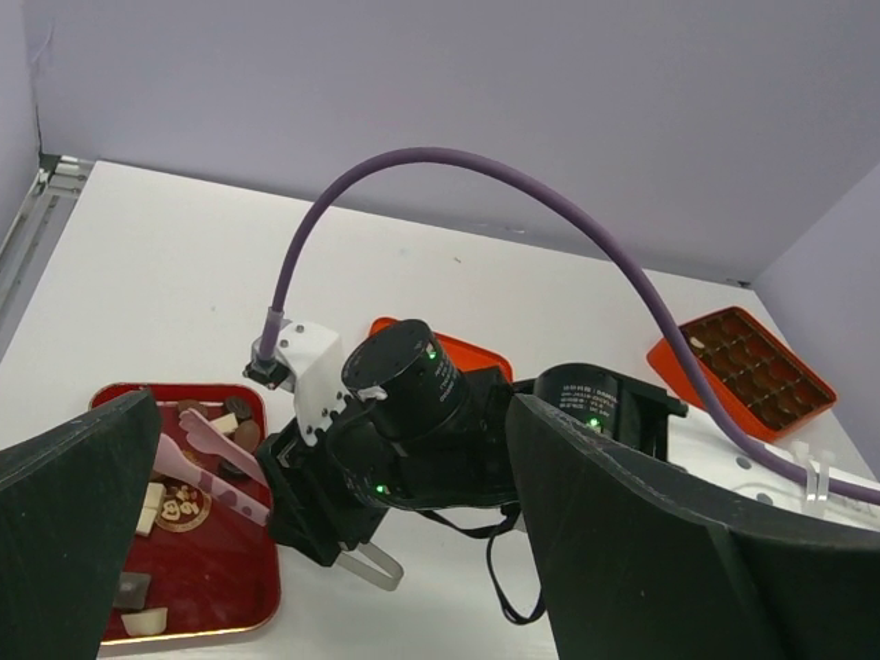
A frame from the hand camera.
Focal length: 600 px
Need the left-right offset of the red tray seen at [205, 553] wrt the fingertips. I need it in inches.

left by 5.0 inches

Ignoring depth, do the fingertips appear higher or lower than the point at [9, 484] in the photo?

higher

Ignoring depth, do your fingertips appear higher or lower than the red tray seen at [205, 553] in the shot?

higher

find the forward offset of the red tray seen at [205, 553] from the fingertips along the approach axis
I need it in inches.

3.8 inches

